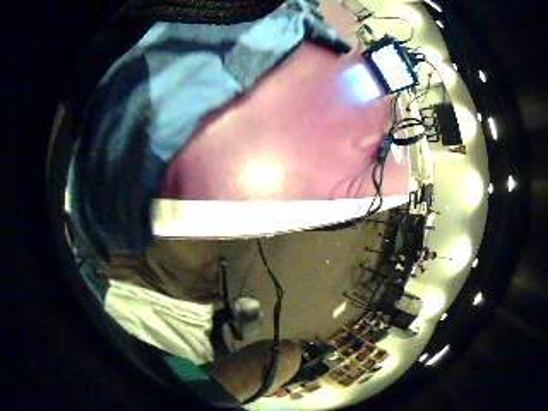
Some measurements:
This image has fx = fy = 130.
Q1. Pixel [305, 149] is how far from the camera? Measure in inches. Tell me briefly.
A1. Along the camera's viewing axis, pixel [305, 149] is 4.2 in out.

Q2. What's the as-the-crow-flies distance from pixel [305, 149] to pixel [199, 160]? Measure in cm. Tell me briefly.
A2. Straight-line distance, pixel [305, 149] to pixel [199, 160]: 7.9 cm.

